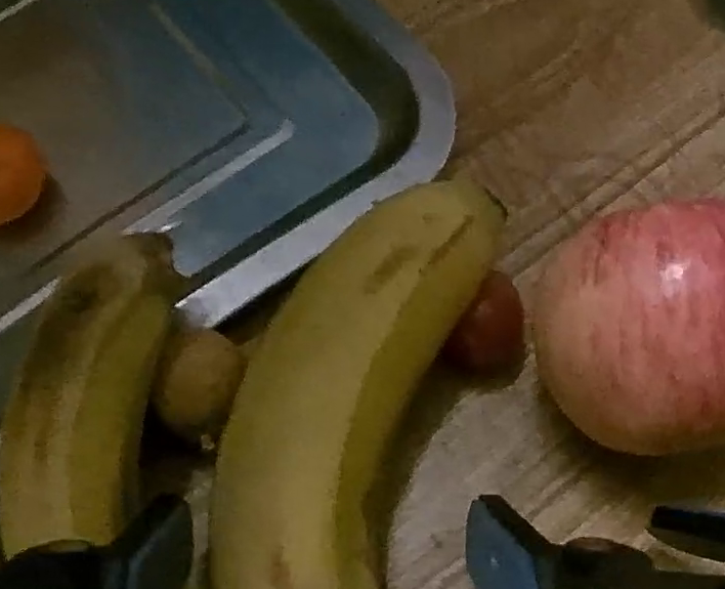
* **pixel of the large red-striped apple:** (676, 325)
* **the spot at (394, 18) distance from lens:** 23.1 centimeters.
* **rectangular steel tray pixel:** (404, 69)
